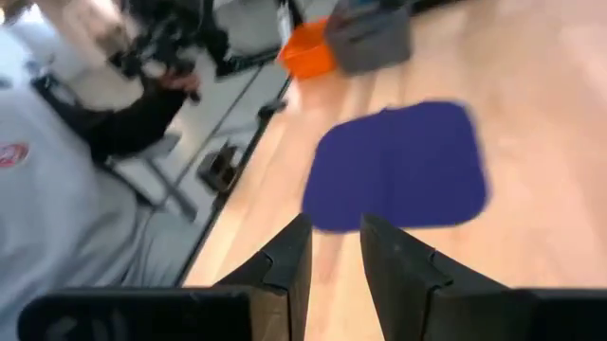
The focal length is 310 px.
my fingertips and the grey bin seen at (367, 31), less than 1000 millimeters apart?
yes
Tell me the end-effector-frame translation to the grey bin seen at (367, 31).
82 millimeters to the right / 92 millimeters up / 410 millimeters forward
